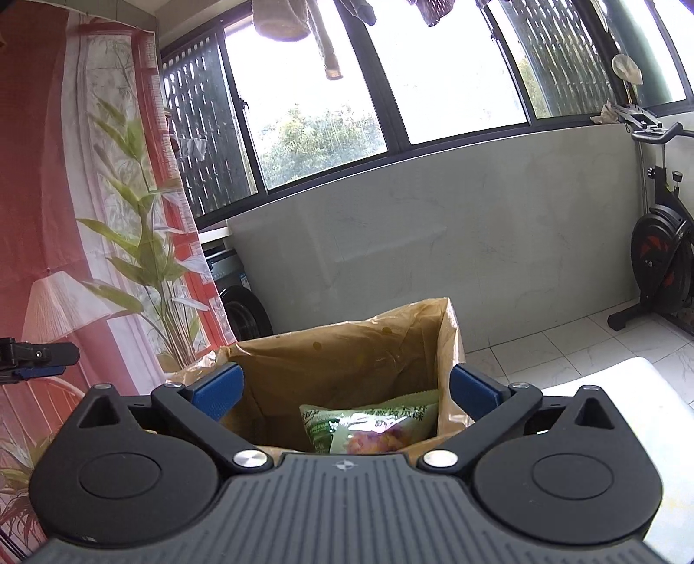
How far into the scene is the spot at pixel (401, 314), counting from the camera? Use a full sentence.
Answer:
The camera depth at the spot at pixel (401, 314) is 32.7 cm.
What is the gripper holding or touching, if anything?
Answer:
It seems to be holding the brown container.
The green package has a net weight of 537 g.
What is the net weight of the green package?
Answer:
537 g
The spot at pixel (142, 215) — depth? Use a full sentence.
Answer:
In this image, the depth of the spot at pixel (142, 215) is roughly 67.9 cm.
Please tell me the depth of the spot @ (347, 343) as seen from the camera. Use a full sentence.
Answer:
From the look of it, the spot @ (347, 343) is 34.8 cm from the camera.
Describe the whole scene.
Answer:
A black and grey gripper with blue pads is in front of an open brown container with a green package inside. Behind it is a tiled room with a pale wall, a row of dark-framed windows and some laundry hanging above. A patterned curtain with plants on it hangs on the left, and a black exercise bike stands on the right.
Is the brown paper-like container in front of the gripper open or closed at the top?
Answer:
It is open at the top.
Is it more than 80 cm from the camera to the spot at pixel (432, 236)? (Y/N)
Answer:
Y.
